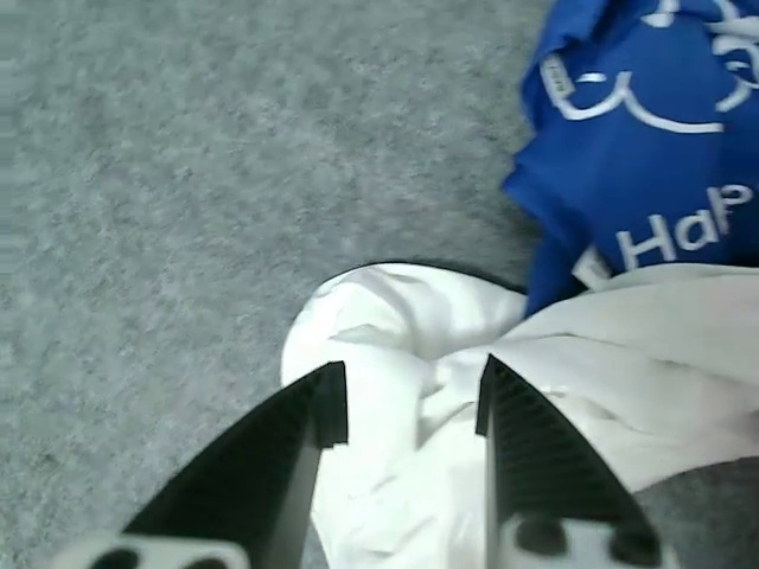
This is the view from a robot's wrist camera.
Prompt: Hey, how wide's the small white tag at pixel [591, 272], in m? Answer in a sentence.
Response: The real-world width of the small white tag at pixel [591, 272] is close to 0.013 m.

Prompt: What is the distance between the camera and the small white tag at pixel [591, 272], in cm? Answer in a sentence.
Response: Looking through the camera, the small white tag at pixel [591, 272] is about 20.4 cm away.

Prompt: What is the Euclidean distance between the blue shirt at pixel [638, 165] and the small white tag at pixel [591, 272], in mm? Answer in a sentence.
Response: From the blue shirt at pixel [638, 165] to the small white tag at pixel [591, 272] it is 41 mm.

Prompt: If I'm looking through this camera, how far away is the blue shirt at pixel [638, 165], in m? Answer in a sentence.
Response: The blue shirt at pixel [638, 165] has a depth from the camera of 0.190 m.

